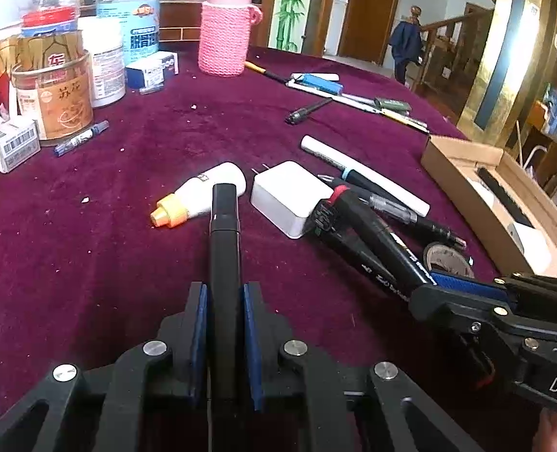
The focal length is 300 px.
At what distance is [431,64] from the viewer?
9.365 ft

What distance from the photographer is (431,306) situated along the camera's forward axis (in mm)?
127

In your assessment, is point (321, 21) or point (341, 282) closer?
point (341, 282)

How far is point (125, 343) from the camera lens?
0.126 metres

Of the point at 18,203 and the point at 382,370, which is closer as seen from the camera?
the point at 382,370

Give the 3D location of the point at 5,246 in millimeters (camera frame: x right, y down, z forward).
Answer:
(-182, 17, 138)

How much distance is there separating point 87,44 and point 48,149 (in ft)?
0.414

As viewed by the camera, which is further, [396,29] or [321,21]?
[396,29]

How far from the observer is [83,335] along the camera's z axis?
121 mm

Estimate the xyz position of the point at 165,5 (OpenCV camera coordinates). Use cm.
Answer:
(-36.8, -79.9, 80.0)

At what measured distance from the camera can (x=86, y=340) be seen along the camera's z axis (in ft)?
0.394

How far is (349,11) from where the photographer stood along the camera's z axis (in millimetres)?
3773

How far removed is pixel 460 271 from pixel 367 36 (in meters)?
5.211

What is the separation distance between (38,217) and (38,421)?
177 millimetres

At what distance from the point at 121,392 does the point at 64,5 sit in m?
0.309

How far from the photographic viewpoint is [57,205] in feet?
0.574

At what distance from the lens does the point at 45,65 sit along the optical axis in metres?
0.171

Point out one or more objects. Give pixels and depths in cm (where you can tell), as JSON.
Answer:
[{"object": "white glue bottle", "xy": [205, 190]}, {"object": "pink bottle", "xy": [224, 36], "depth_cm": 37.0}, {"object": "open cardboard box", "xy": [470, 194], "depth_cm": 26.7}, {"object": "white charger", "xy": [287, 195], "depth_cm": 20.2}]
